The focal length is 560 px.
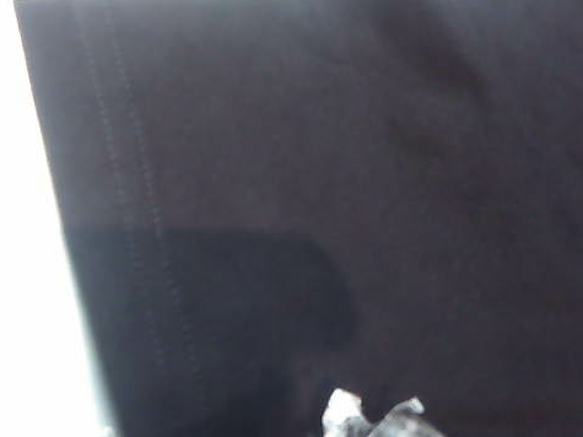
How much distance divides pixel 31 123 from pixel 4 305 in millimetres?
42

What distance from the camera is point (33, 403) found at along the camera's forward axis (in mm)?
111

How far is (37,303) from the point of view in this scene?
11.7 centimetres

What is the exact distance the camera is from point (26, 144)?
0.411 feet

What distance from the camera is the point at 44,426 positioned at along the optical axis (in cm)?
11.1

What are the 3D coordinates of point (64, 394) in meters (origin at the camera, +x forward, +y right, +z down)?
(0.114, -0.048, 0.037)

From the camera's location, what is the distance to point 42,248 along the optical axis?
12.0cm

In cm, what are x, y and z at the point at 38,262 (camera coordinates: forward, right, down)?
(11.9, -5.5, 1.0)

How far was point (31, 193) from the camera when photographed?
12.2 centimetres

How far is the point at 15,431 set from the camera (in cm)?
10.9

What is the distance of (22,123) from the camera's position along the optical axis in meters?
0.126

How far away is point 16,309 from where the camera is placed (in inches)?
4.53

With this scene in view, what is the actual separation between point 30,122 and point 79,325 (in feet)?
0.159

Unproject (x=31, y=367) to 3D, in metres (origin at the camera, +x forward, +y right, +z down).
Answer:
(0.113, -0.054, 0.031)
